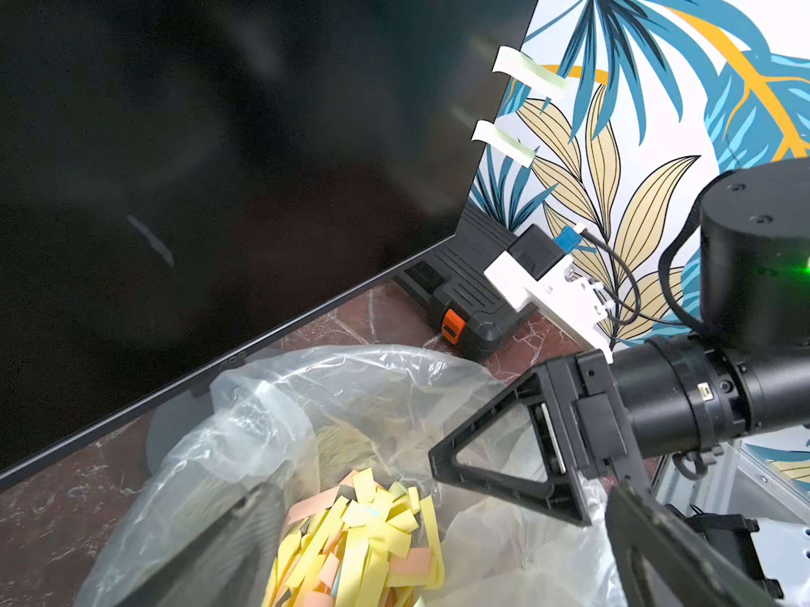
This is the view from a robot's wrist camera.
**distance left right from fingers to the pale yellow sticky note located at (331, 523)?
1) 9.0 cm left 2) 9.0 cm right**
1

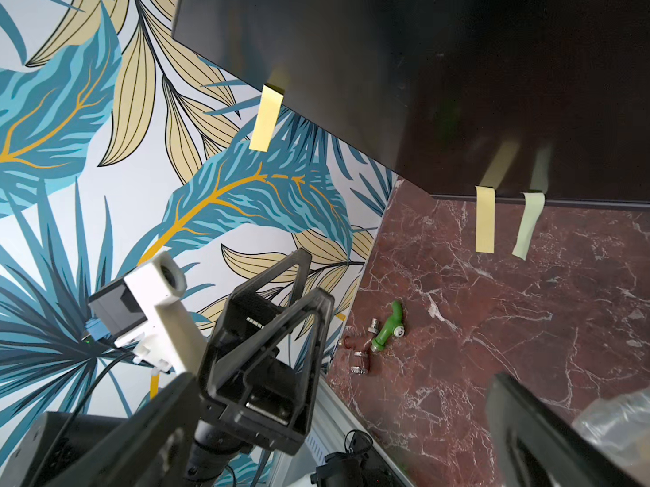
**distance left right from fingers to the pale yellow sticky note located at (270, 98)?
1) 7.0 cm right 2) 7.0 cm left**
2

